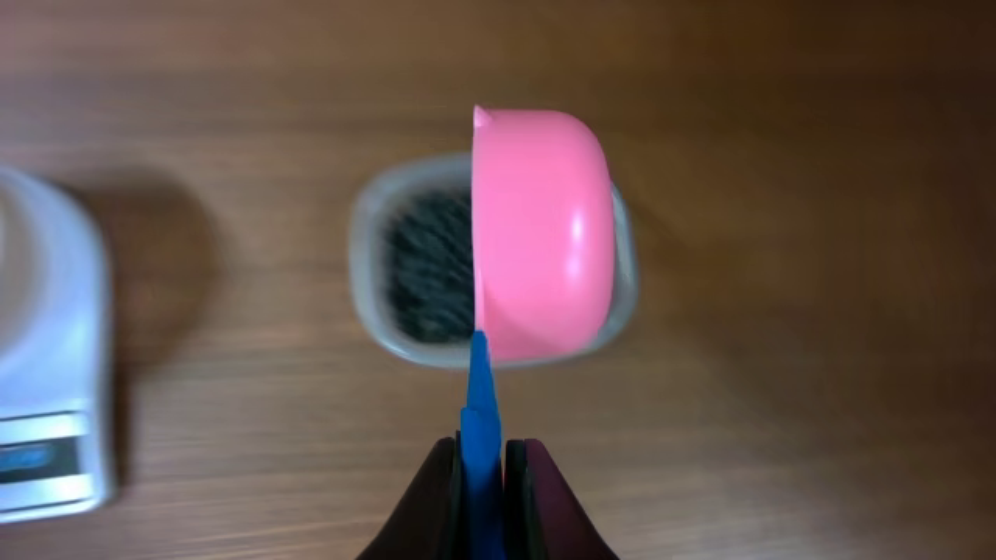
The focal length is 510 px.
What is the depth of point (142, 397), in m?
0.329
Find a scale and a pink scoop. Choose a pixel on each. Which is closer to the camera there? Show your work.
Scale: at (56, 476), depth ≈ 30.1 cm
Pink scoop: at (540, 185), depth ≈ 12.9 cm
Compare the depths: 12.9 < 30.1
Closer to the camera: pink scoop
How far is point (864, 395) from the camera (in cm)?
38.0
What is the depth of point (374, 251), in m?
0.294
